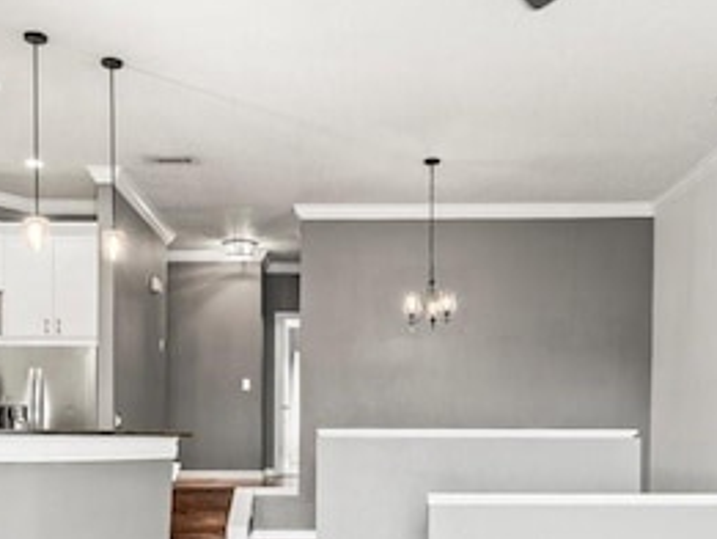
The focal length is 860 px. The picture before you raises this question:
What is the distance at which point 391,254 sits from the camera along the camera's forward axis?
790 cm

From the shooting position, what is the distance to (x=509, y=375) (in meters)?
7.68

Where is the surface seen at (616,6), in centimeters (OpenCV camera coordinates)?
(119, -117, 428)

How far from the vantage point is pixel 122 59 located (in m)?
4.90

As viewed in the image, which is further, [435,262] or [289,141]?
[435,262]

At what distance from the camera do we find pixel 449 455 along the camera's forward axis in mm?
4945

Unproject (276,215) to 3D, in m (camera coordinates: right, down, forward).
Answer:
(-0.79, -0.46, 8.32)

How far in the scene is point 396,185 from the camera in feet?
23.8

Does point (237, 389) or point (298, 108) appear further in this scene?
point (237, 389)

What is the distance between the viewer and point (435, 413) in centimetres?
763

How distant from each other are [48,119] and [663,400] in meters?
5.30

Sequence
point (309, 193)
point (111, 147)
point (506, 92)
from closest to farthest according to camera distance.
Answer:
point (506, 92) → point (111, 147) → point (309, 193)

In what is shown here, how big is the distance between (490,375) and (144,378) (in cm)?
327

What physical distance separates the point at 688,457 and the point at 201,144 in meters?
4.39

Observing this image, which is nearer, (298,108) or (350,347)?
(298,108)

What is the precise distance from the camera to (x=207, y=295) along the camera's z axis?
9991mm

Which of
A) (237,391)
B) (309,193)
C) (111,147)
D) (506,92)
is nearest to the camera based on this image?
(506,92)

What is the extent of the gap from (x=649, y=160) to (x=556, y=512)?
11.7ft

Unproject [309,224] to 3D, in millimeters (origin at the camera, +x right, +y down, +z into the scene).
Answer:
(-458, -363, 7986)

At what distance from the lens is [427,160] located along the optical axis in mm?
6623

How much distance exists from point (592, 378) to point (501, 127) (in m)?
2.80

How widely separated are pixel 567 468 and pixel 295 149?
2.96 m

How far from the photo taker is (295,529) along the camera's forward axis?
7.26 metres
